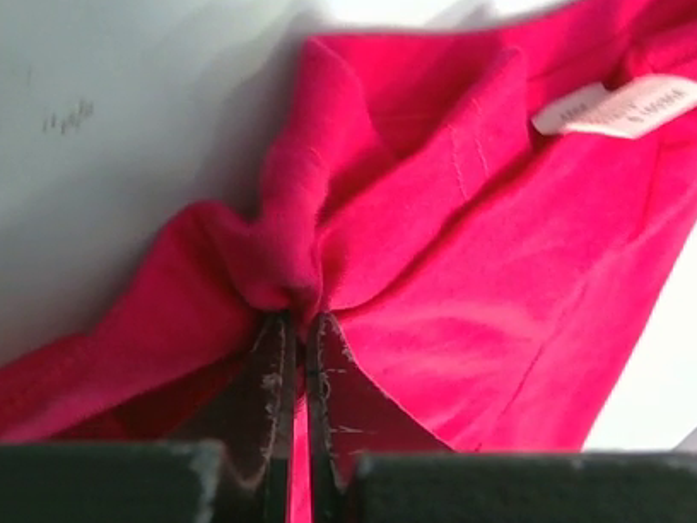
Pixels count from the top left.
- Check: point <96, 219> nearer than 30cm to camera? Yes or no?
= yes
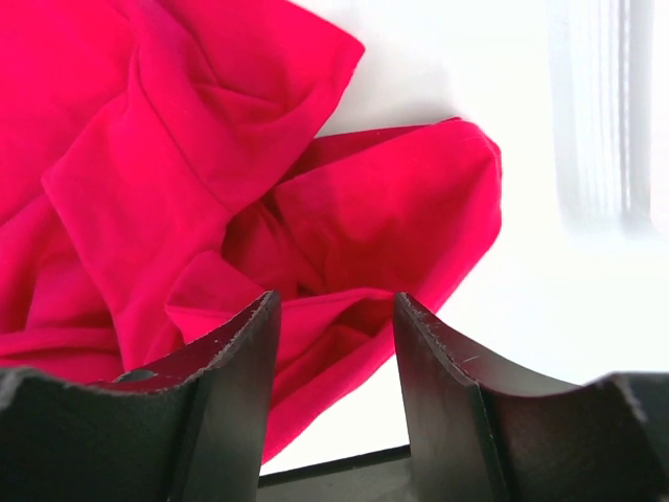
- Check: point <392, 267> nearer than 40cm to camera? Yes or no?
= yes
